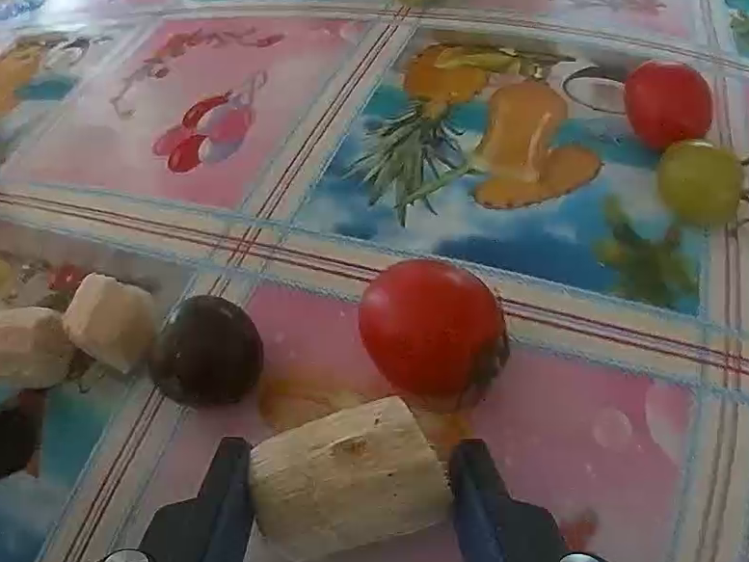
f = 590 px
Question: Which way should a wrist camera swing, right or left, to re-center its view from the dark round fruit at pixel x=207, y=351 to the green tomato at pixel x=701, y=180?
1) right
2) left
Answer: 1)

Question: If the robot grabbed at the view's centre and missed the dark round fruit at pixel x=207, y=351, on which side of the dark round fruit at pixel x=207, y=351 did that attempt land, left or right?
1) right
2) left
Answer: 1)

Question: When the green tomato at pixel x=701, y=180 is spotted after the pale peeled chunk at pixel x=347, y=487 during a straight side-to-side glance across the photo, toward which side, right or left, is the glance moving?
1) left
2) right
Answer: 2)

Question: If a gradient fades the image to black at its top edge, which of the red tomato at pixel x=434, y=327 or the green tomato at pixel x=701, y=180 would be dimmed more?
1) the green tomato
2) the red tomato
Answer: 1)

